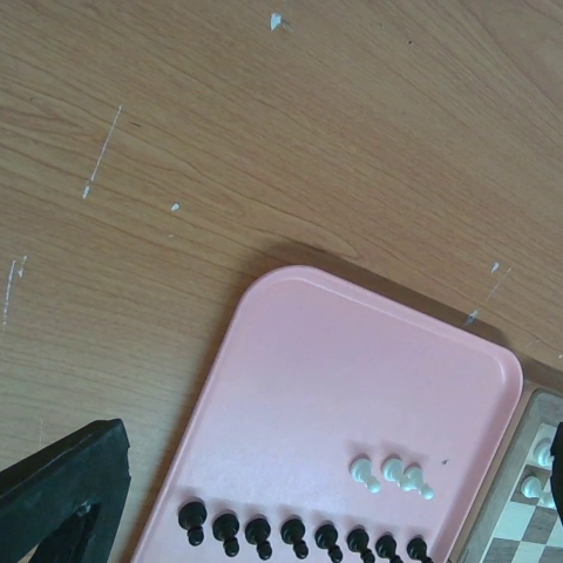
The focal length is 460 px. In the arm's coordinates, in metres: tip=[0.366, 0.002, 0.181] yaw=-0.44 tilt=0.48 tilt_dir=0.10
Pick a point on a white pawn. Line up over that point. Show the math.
White pawn: pixel (360, 469)
Going straight down, the gripper lands at: (212, 293)
Gap right in the picture ≈ 0.087 m
Gap up in the picture ≈ -0.123 m
Picture right, in the arm's axes = (cos(yaw), sin(yaw)) = (cos(-0.44), sin(-0.44)) = (0.905, -0.426)
Picture up, in the arm's axes = (-sin(yaw), cos(yaw)) = (0.426, 0.905)
Move = gap right × picture right + gap up × picture up = 0.087 × (0.905, -0.426) + (-0.123) × (0.426, 0.905) = (0.026, -0.148) m
New position = tip + move = (0.366, 0.002) + (0.026, -0.148) = (0.392, -0.146) m
Length of the move = √(0.026² + (-0.148)²) = 0.150 m
Lined up before moving (within 0.02 m)? 0.150 ≥ 0.02, so no
